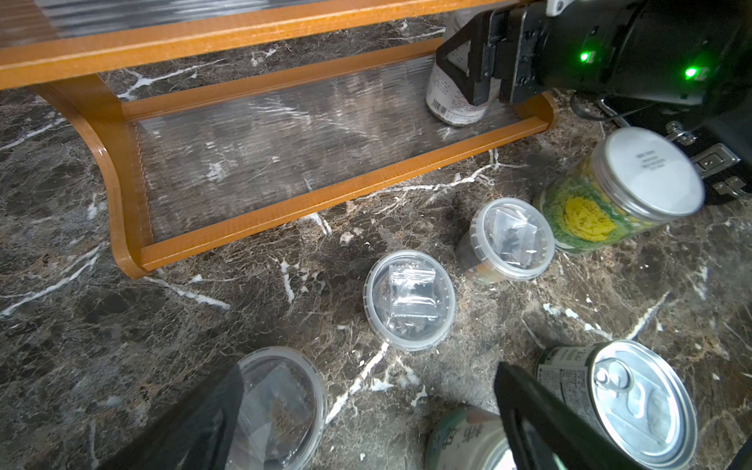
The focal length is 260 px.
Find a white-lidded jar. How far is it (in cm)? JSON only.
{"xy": [505, 248], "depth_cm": 22.5}
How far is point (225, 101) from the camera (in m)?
0.32
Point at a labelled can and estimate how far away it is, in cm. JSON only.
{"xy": [612, 380], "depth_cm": 19.1}
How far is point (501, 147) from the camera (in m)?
0.35
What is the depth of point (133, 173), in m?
0.26
